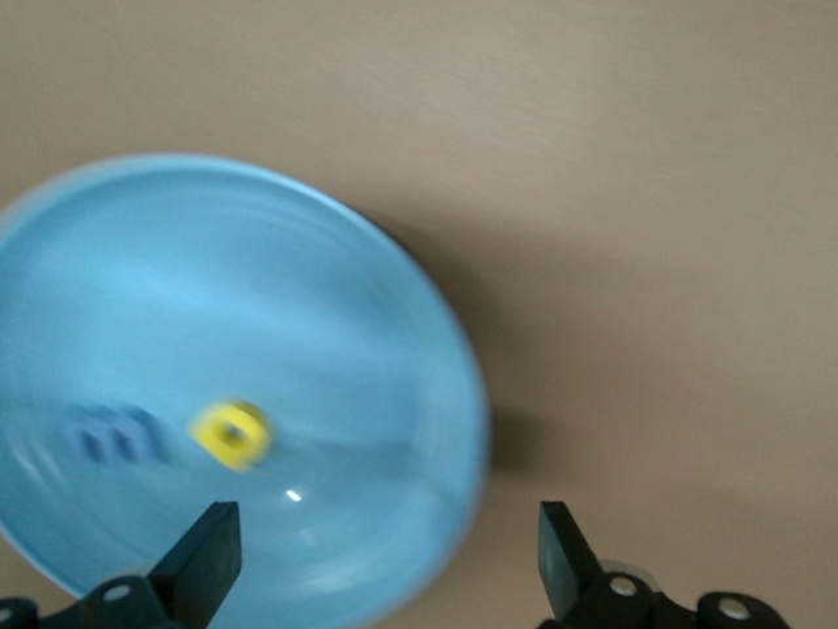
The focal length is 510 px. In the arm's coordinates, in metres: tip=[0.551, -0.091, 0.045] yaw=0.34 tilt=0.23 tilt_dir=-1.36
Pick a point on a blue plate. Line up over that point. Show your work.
Blue plate: at (176, 285)
Going straight down, the gripper lands at: (400, 441)
Error right in the picture ≈ -0.083 m
Error up in the picture ≈ 0.064 m
Picture right, in the arm's axes = (cos(yaw), sin(yaw)) = (cos(0.34), sin(0.34)) = (0.943, 0.333)
Picture up, in the arm's axes = (-sin(yaw), cos(yaw)) = (-0.333, 0.943)
Move = error right * picture right + error up * picture up = -0.083 * (0.943, 0.333) + 0.064 * (-0.333, 0.943) = (-0.100, 0.033) m
New position = tip + move = (0.551, -0.091) + (-0.100, 0.033) = (0.451, -0.058) m
Length of the move = sqrt((-0.100)^2 + 0.033^2) = 0.105 m
Lined up to begin with (within 0.02 m)? 0.105 >= 0.02, so no
